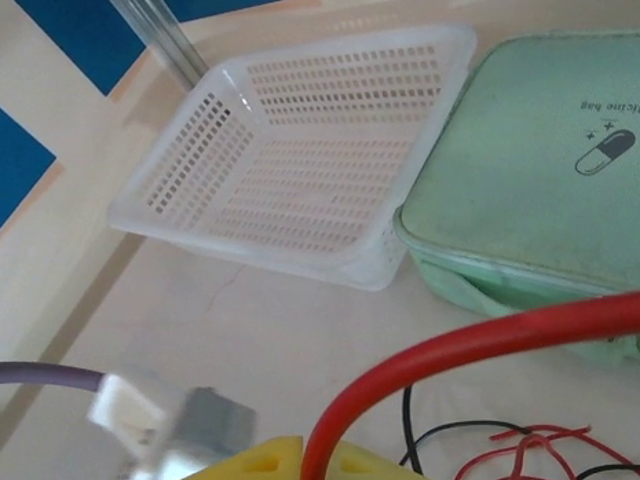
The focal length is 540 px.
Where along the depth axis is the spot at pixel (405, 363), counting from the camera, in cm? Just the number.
6

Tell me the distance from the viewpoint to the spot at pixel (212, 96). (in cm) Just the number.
66

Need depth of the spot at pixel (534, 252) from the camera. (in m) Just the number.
0.33

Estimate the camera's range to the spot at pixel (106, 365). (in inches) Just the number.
23

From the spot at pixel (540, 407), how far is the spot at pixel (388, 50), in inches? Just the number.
14

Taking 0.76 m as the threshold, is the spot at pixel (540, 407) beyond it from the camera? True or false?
false

